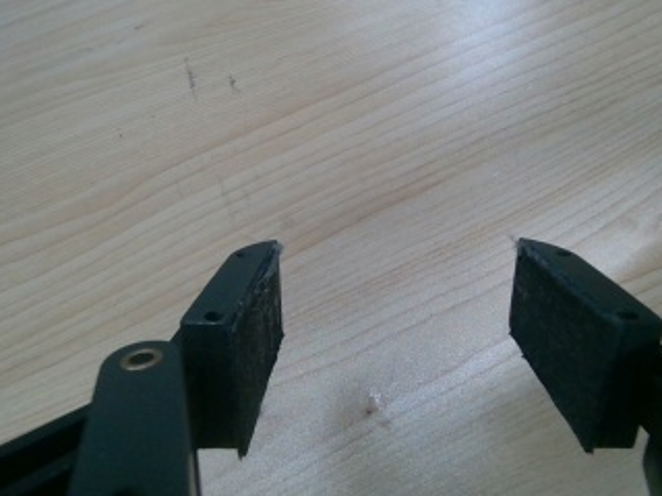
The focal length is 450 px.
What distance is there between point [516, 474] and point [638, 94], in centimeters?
About 16.2 centimeters.

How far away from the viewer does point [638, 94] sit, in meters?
About 0.183 meters.

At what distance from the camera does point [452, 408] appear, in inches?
About 5.3 inches.

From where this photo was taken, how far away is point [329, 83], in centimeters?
About 22.4 centimeters.

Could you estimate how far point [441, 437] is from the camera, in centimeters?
About 13.1 centimeters.

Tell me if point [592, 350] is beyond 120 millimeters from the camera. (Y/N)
N.

